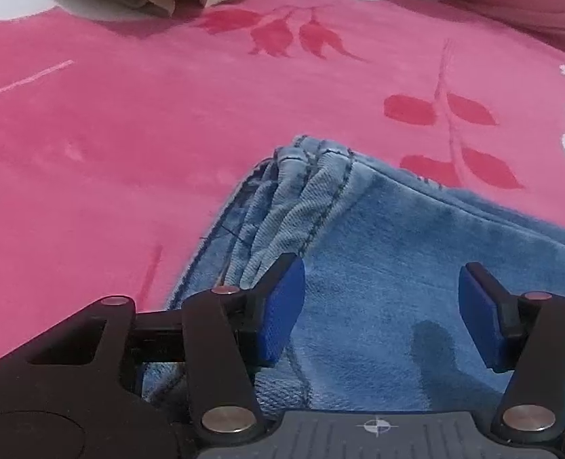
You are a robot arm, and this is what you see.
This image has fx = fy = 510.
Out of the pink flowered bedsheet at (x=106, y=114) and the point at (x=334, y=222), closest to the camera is the point at (x=334, y=222).
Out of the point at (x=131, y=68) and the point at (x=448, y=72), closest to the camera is the point at (x=131, y=68).
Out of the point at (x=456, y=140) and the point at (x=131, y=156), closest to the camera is the point at (x=131, y=156).
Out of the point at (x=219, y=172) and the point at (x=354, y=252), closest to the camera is the point at (x=354, y=252).
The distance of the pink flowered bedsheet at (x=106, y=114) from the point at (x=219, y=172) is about 6.9 cm.
